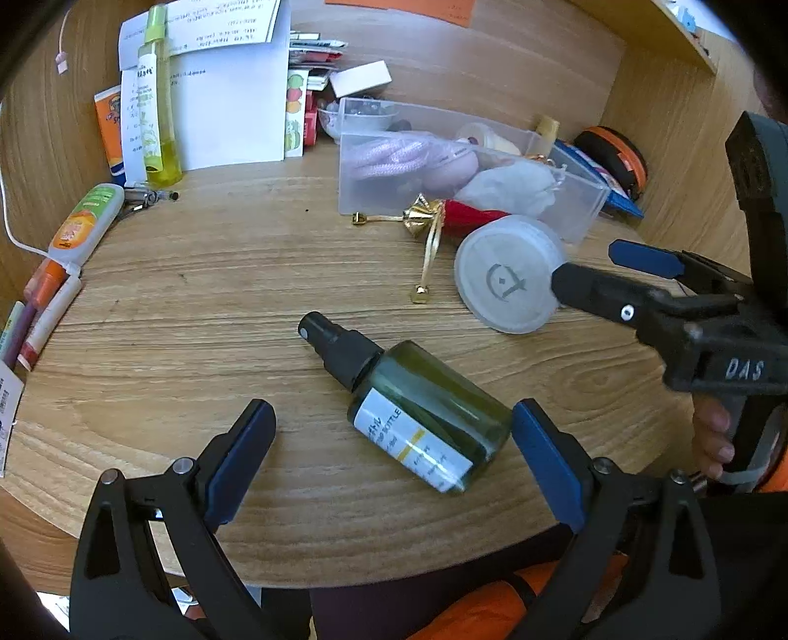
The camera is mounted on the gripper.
Query: Output the position of the jar relative to the camera: x, y, z in mm, axes x right, y down, z forward.
Result: [62, -22, 151]
Query: Identify the green spray bottle and give its position relative to the camera as x, y, z in mm, using the axes x right, y down, z forward.
Result: [9, 33, 99]
